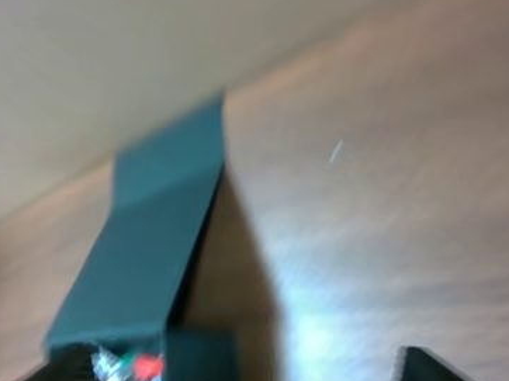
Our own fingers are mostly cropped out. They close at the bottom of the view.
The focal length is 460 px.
would 10 centimetres of forward travel leave the gripper short of the lid at (118,304)
Yes.
What is the lateral distance, with direction, from the gripper tips to the lid at (118,304)? Tell me briefly.
About 12 centimetres left, I think.
